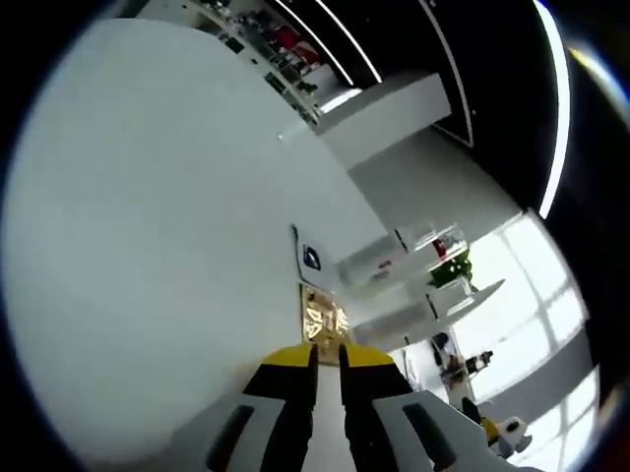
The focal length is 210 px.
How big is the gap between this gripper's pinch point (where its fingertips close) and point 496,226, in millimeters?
2851

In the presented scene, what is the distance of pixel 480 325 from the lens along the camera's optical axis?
1693mm

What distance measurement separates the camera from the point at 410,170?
117.21 inches

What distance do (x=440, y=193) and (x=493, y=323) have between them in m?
1.872

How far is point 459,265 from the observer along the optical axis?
0.835 metres

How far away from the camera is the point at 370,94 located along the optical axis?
2.250 meters

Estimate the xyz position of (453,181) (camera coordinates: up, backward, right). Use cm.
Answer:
(97.0, -250.9, 186.1)

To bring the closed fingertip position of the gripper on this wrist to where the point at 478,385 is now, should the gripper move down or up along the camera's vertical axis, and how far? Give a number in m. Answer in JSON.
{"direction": "down", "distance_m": 1.390}

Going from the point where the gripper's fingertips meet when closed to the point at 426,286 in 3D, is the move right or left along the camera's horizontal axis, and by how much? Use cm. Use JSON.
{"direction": "right", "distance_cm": 46.9}

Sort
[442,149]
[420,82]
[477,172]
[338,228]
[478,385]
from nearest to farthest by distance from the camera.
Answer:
[338,228], [478,385], [420,82], [477,172], [442,149]

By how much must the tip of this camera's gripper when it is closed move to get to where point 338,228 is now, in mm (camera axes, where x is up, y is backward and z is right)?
(73, -118, 18)

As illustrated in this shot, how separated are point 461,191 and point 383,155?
1.583 meters

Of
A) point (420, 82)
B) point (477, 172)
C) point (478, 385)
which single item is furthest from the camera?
point (477, 172)

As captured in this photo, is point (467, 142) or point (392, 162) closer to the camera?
point (467, 142)

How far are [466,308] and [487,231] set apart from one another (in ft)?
8.754

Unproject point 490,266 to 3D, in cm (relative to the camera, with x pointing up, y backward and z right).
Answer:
(-22.2, -188.3, 194.9)

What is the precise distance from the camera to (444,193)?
99.59 inches

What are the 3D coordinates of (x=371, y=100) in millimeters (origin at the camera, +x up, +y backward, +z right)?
(1922, -2178, 605)

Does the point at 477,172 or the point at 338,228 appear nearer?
the point at 338,228

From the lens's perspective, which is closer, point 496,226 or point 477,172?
point 496,226

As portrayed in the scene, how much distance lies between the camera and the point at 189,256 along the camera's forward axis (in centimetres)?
6.3

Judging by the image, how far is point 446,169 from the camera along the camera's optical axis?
8.655 feet

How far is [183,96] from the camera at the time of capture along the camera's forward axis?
0.091 metres

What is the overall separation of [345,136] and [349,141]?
106mm

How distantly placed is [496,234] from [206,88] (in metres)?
2.905

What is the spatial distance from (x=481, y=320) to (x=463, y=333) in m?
0.265

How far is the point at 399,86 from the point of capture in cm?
203.3
